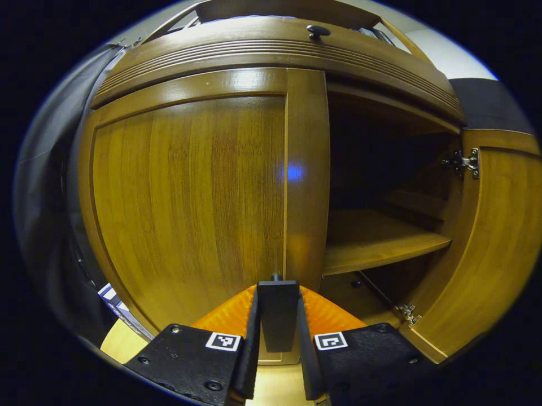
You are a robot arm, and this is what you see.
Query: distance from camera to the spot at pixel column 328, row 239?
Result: About 24.9 centimetres
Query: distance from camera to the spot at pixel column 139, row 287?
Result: About 15.7 centimetres
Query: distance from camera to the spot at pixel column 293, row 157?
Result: About 12.4 centimetres
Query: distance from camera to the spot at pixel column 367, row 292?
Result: About 43.8 centimetres
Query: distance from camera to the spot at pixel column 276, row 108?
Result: About 11.8 centimetres
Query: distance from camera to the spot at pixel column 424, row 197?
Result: About 25.2 centimetres
